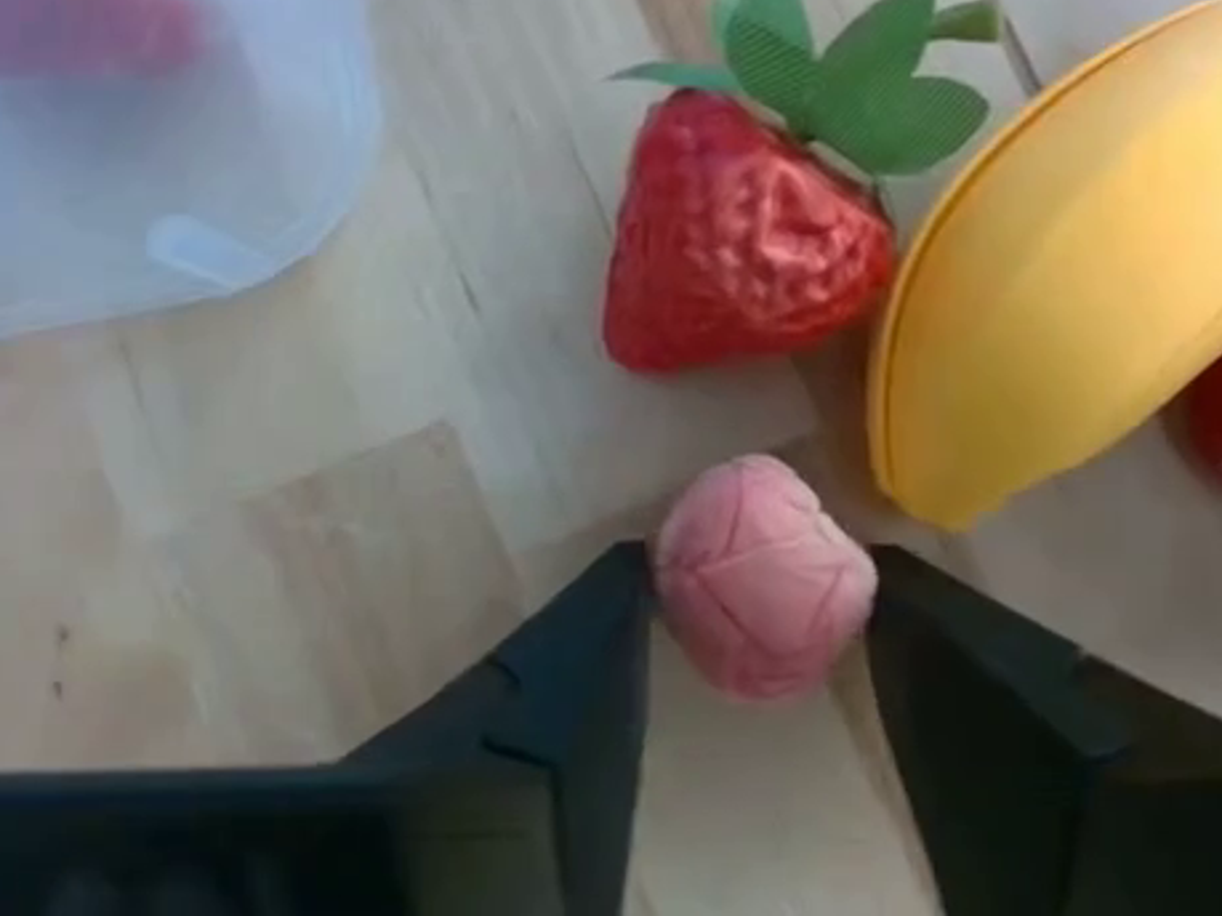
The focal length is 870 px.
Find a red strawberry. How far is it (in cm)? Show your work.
Location: (757, 240)
Edge pixels: (618, 222), (891, 267)
Apparent size = sqrt((891 - 618)**2 + (267 - 222)**2) = 277 px
Real size ~ 3.0 cm
Distance from the camera = focal length * real size / apparent size = 870 * 3.0 / 277 = 9.4 cm
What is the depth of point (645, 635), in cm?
9.0
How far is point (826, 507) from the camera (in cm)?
11.2
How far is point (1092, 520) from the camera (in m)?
0.113
